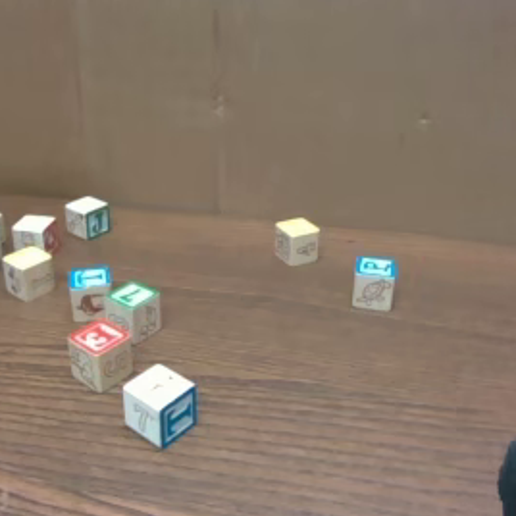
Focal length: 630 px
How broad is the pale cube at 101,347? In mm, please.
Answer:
38 mm.
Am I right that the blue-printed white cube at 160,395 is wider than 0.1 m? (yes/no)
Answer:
No.
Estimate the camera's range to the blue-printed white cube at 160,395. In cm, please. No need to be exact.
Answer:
35 cm.
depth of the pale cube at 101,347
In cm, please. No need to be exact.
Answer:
39 cm.
